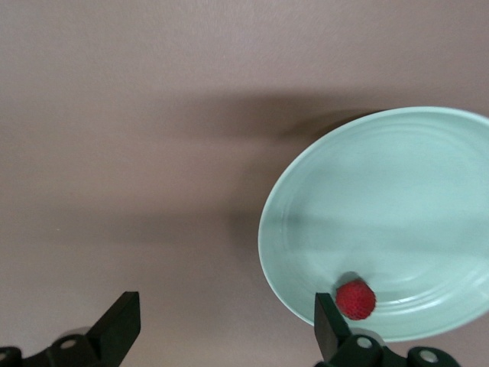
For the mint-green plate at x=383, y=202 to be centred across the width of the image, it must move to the left.
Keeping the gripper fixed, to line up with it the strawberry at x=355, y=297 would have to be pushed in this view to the left.
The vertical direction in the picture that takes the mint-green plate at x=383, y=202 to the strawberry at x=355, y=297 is down.
